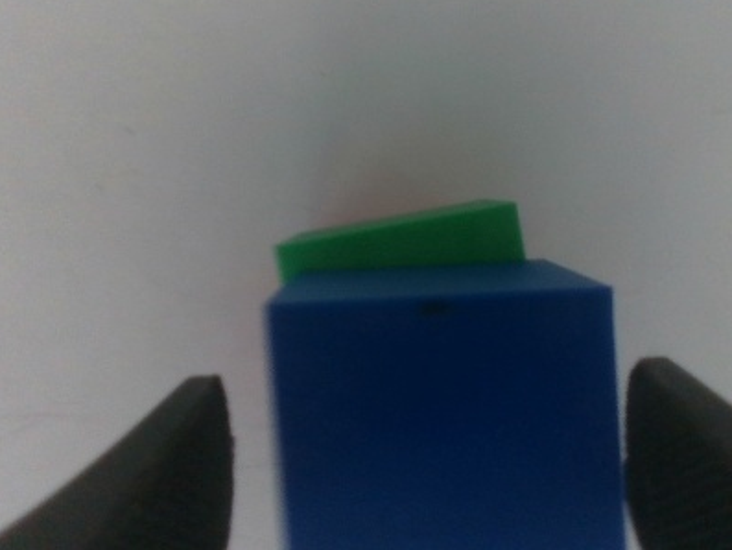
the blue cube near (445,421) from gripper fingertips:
0.7 centimetres
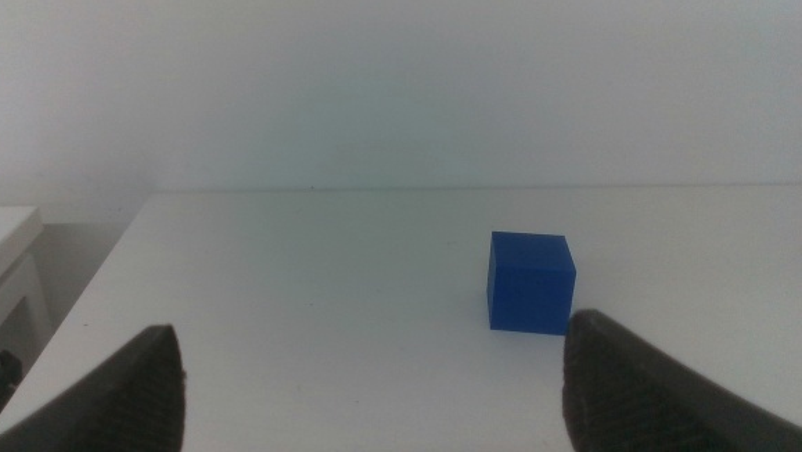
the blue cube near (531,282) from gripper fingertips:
31.0 centimetres
